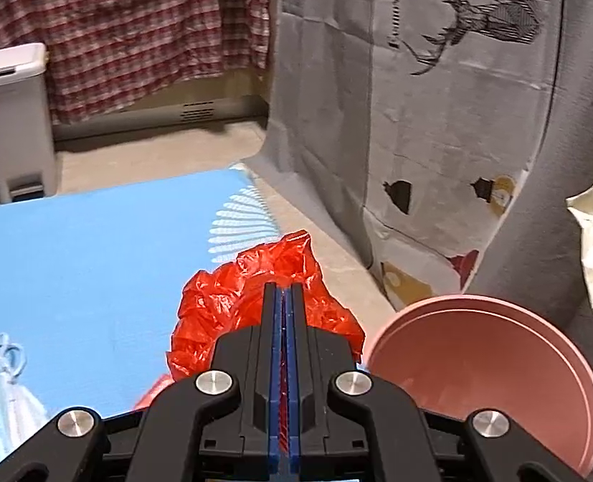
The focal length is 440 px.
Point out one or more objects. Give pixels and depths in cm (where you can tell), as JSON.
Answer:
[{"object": "red plastic bag", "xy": [256, 285]}, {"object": "blue table", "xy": [69, 277], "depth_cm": 37.0}]

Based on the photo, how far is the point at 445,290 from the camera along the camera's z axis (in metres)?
0.68

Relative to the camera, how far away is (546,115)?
1.441 ft

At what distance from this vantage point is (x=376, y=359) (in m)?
0.40

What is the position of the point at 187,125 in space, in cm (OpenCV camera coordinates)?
(-34.2, -35.8, 131.8)

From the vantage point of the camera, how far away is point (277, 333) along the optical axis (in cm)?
10.4

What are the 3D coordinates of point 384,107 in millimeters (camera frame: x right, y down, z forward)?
(139, -205, 656)

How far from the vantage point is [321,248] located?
927 mm

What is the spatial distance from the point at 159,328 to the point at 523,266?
375mm

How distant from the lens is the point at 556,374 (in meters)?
0.40

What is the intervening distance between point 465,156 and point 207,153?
31.97 inches

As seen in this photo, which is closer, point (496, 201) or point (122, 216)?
point (122, 216)

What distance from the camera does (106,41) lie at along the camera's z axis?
38.54 inches

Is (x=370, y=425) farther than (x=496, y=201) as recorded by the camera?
No

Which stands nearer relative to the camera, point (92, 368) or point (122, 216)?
point (92, 368)

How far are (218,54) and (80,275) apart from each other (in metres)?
0.91

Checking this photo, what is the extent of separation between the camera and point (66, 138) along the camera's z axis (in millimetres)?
1156

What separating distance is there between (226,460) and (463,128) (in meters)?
0.56
